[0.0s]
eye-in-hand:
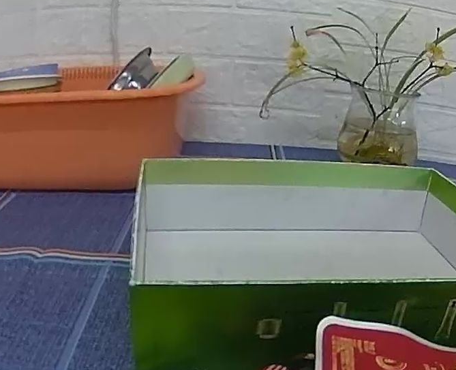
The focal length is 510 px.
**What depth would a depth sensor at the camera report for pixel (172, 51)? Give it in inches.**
approximately 29.4 inches

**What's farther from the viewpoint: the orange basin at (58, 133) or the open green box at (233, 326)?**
the orange basin

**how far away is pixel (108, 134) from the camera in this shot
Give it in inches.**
approximately 20.4 inches

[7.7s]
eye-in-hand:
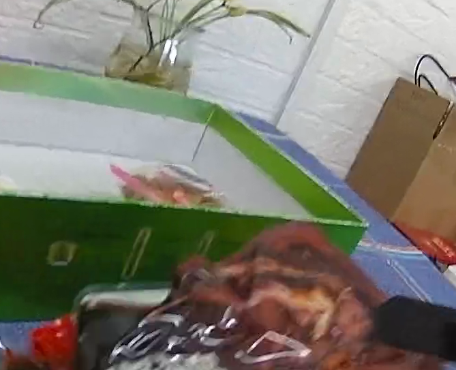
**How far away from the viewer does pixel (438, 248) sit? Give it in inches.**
approximately 35.2 inches

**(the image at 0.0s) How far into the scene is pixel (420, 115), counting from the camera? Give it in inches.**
approximately 30.1 inches

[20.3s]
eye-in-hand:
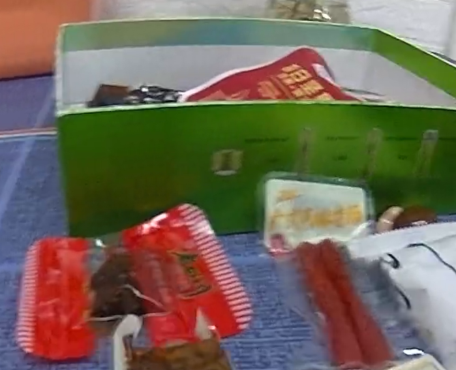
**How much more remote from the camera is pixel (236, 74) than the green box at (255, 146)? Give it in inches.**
approximately 4.5 inches

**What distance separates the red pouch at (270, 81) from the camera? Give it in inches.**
approximately 12.8 inches

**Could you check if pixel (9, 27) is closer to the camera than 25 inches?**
yes

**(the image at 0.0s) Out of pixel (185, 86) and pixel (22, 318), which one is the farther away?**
pixel (185, 86)

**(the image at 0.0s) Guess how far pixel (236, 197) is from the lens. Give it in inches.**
approximately 18.0 inches

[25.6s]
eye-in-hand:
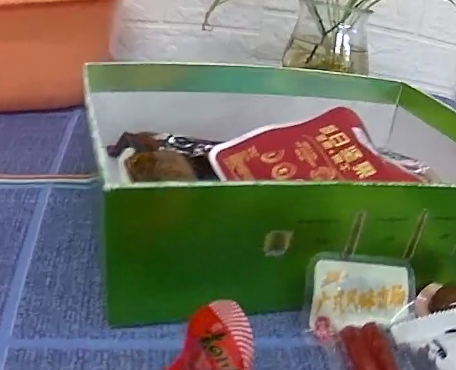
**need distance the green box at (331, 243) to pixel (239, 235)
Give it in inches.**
approximately 1.8 inches

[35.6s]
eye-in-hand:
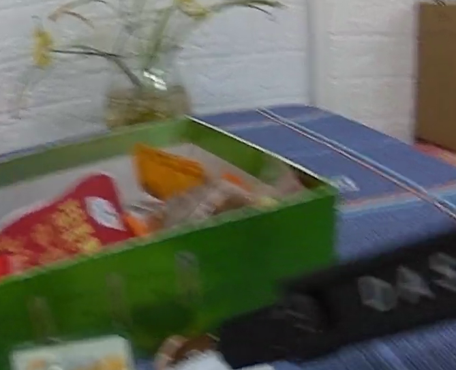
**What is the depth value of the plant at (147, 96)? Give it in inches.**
approximately 24.1 inches

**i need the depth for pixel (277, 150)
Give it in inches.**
approximately 23.0 inches

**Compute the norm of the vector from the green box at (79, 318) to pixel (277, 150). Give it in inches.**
approximately 15.5 inches

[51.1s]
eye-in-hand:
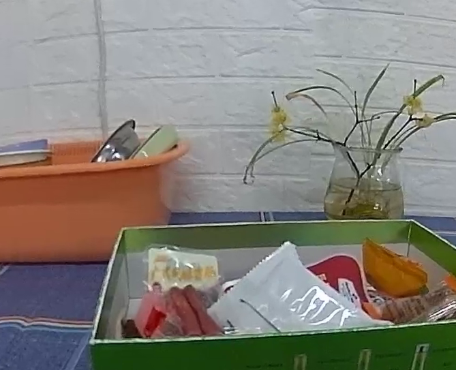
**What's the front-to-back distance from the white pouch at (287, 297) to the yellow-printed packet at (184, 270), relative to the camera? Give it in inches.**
approximately 2.4 inches

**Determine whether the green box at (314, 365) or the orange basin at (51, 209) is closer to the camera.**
the green box

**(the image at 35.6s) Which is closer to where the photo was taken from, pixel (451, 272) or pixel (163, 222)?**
pixel (451, 272)

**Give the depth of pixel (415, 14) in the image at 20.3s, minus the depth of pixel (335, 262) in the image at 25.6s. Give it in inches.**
20.9 inches

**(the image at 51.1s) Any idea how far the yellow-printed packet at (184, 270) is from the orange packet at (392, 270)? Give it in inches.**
approximately 6.5 inches

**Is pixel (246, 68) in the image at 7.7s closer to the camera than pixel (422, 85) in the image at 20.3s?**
no

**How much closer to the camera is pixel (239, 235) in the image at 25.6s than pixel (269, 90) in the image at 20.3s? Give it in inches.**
4.4 inches

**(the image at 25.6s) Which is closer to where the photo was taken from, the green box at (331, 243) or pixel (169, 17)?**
the green box at (331, 243)

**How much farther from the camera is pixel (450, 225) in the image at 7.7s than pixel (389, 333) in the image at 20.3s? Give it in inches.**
31.0 inches

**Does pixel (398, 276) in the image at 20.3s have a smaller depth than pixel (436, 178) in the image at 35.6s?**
yes

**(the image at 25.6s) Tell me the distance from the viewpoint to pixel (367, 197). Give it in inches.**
approximately 8.6 inches

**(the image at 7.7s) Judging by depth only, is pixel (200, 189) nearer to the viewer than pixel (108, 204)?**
no

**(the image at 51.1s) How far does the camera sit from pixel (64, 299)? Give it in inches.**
approximately 18.2 inches

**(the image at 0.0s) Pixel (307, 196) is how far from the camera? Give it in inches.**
approximately 18.3 inches

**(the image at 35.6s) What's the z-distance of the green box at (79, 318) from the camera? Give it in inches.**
approximately 8.9 inches

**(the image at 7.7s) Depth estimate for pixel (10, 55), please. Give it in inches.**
approximately 25.9 inches

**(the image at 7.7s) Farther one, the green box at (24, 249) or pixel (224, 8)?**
pixel (224, 8)

